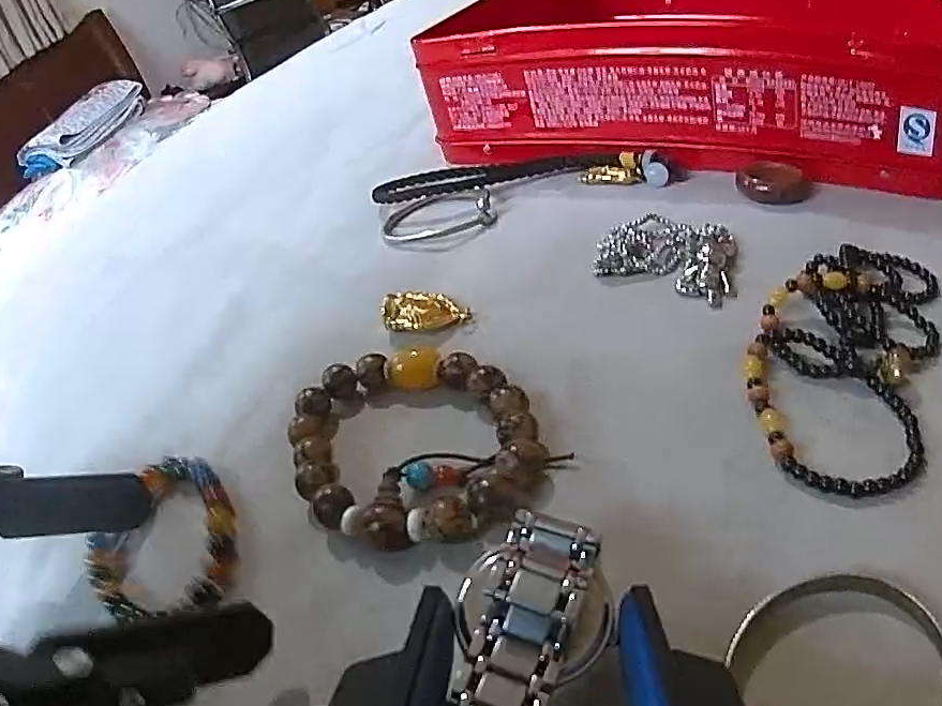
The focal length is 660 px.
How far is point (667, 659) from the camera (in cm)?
9.6
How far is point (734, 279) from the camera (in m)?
0.202
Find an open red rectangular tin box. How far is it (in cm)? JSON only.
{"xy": [696, 78], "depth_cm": 22.6}
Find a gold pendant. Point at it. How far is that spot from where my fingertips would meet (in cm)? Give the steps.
Where the fingertips would meet: at (542, 629), depth ≈ 12.9 cm
Gold pendant: at (424, 311), depth ≈ 21.3 cm
Ahead = object depth - fingertip depth = 21.3 - 12.9 = 8.4 cm
Right of the fingertips ≈ -3.8 cm
Down from the fingertips ≈ -8.2 cm
Distance = sqrt(ahead^2 + right^2 + down^2) = sqrt(8.4^2 + (-3.8)^2 + (-8.2)^2) = 12.3 cm
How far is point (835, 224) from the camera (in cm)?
21.3
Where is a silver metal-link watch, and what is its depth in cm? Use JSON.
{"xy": [524, 646], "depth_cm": 10.9}
